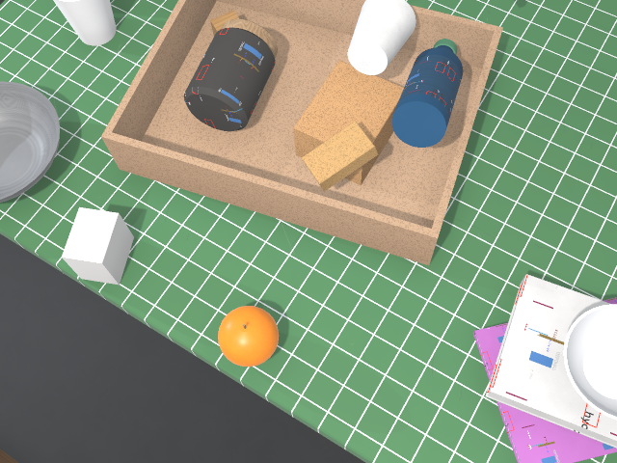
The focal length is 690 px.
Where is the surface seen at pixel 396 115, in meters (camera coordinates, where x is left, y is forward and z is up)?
(-0.096, 0.753, 0.126)

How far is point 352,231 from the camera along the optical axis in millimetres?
788

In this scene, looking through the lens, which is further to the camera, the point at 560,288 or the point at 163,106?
the point at 163,106

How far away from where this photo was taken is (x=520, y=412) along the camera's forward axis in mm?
714

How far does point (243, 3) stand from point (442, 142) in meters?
0.34

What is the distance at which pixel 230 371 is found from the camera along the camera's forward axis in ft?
2.48

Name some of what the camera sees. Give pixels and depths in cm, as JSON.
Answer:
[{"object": "box", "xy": [339, 155], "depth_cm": 76.9}, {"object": "cup", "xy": [380, 34], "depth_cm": 80.4}]

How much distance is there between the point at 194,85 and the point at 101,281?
0.25 metres

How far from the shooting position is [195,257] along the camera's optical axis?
2.671 ft

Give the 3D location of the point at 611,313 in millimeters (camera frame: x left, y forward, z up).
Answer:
(-308, 703, -83)

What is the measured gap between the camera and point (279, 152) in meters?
0.87

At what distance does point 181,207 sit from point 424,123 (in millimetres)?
307

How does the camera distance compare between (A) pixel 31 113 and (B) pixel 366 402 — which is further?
(A) pixel 31 113

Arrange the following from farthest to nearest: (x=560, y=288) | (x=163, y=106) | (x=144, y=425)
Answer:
(x=144, y=425), (x=163, y=106), (x=560, y=288)

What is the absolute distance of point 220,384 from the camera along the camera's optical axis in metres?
1.60

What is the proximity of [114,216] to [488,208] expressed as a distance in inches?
17.07

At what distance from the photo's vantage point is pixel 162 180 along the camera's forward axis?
33.59 inches

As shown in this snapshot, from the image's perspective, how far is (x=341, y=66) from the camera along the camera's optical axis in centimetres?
84.5
